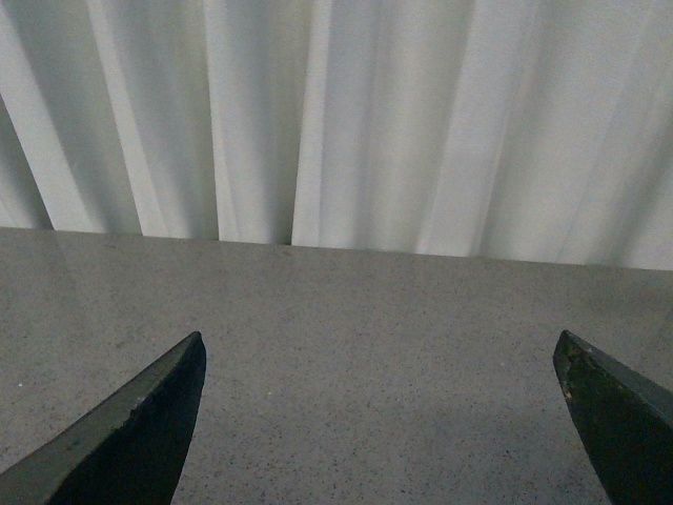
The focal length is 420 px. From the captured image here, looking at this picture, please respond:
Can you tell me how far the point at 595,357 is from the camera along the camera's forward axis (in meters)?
0.09

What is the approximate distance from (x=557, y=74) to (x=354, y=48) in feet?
0.85

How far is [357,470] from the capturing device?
1.202 ft

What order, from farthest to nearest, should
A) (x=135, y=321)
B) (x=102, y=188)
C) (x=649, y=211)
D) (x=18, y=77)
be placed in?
(x=102, y=188)
(x=649, y=211)
(x=18, y=77)
(x=135, y=321)

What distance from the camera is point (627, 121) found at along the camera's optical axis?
0.54 meters

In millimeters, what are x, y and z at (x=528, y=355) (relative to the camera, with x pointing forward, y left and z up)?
(494, -227, -114)

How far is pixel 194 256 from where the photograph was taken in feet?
2.18

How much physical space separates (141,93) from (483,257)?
0.57 m

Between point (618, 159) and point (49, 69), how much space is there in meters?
0.79

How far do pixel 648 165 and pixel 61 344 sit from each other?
2.644ft

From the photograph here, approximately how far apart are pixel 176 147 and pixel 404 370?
1.522ft

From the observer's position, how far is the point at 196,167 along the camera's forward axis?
0.67m

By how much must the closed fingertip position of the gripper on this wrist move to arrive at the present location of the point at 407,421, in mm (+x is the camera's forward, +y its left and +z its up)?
(309, -61, -138)

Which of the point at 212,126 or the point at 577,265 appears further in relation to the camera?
the point at 577,265

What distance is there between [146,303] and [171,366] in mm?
522

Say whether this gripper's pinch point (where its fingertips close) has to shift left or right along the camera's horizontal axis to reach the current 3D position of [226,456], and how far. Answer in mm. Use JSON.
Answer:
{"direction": "left", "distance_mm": 107}

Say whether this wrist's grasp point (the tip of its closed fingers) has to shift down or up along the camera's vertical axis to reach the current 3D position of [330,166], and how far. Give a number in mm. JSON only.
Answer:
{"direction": "up", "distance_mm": 154}

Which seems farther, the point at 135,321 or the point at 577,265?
the point at 577,265

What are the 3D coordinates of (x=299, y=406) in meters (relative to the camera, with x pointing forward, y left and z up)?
(0.422, 0.037, -0.149)

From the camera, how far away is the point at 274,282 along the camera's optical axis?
23.94 inches

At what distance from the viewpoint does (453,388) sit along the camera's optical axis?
1.468 feet

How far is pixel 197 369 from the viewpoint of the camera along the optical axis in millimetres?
95

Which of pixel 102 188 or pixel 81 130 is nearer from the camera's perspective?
pixel 81 130

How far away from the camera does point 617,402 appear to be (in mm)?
80

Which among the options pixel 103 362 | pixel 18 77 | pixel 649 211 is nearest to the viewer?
pixel 103 362

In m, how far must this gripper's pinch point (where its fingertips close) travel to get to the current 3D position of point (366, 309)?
0.46

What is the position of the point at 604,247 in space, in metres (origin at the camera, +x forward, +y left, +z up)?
(0.666, -0.429, 0.017)
